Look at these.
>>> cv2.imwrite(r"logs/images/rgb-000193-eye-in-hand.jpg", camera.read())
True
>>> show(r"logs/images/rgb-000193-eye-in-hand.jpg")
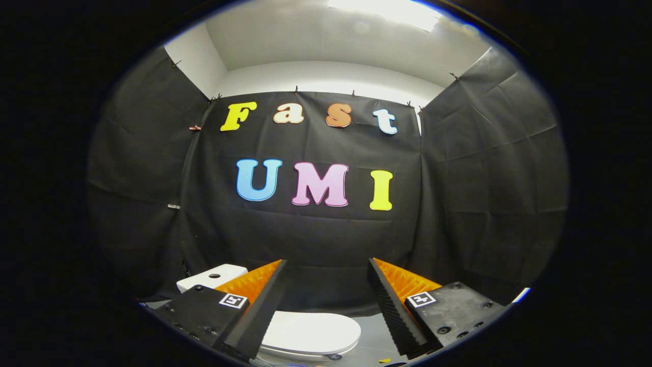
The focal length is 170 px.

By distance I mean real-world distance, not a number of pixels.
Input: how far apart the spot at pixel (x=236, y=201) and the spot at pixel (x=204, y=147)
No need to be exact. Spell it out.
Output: sixty-nine centimetres
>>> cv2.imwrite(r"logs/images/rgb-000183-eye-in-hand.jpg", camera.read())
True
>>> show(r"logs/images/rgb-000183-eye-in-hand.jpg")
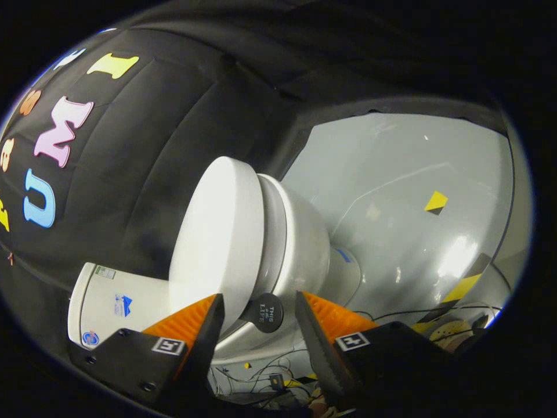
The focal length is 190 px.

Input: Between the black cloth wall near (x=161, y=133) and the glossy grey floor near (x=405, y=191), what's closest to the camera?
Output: the glossy grey floor
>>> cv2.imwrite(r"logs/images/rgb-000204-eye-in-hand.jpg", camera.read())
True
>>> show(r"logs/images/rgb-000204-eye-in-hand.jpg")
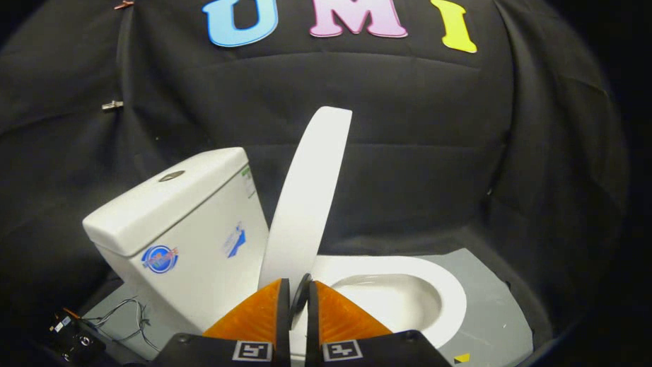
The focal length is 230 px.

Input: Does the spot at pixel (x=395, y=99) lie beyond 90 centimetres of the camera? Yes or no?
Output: no
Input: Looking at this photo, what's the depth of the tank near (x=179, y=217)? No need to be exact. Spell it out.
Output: twenty-five centimetres
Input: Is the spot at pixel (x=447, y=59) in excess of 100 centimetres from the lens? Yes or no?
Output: no
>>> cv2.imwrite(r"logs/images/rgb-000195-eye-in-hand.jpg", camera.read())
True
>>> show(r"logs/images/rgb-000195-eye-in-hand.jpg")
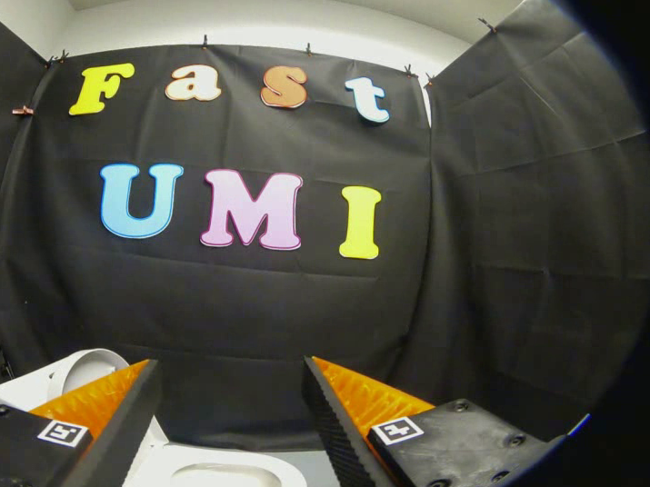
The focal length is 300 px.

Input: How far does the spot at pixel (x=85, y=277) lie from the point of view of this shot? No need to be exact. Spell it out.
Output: eighty-two centimetres
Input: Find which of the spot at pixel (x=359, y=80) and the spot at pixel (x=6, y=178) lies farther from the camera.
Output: the spot at pixel (x=359, y=80)
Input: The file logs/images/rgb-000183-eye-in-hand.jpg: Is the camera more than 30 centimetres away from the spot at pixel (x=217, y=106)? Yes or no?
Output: yes
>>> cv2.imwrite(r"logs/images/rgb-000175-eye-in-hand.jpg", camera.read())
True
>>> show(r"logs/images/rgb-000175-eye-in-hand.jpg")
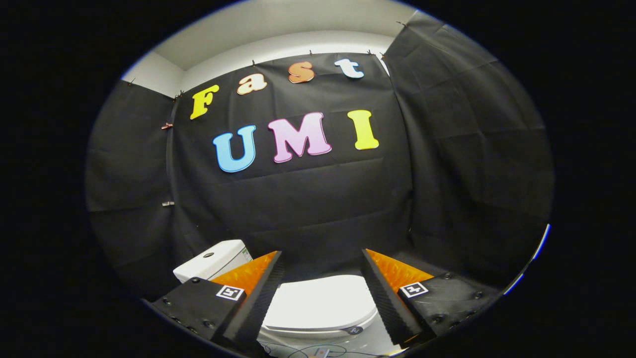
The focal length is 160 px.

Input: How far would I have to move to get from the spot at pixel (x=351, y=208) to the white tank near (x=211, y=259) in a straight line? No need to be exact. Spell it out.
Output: seventy-seven centimetres
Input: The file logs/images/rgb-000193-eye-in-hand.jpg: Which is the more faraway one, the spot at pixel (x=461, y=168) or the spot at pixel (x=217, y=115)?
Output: the spot at pixel (x=217, y=115)
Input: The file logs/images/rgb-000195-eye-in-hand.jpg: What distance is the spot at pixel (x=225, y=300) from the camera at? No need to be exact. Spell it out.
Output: ninety-four centimetres
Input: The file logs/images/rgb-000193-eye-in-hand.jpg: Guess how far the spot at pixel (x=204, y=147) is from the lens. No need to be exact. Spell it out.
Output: one hundred nine centimetres
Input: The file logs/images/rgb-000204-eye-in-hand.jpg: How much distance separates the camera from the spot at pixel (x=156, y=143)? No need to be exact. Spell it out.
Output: eighty-eight centimetres
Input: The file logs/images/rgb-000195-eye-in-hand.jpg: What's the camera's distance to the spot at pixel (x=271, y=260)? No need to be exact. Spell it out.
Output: one hundred centimetres
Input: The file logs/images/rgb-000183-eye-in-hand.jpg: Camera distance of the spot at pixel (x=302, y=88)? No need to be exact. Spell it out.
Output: sixty-one centimetres
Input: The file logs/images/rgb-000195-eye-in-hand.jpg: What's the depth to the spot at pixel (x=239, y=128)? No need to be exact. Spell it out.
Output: one hundred nine centimetres
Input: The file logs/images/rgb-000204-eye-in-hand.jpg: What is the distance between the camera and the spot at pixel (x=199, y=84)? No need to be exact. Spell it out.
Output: seventy-five centimetres
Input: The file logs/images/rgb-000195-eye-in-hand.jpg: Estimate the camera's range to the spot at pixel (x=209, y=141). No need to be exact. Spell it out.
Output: one hundred four centimetres
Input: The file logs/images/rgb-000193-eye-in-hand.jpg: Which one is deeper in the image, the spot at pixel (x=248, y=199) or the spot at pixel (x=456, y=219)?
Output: the spot at pixel (x=248, y=199)
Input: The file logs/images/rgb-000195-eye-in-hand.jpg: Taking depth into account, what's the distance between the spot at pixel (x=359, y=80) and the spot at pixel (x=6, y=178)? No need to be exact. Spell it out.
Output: one hundred eighty-two centimetres
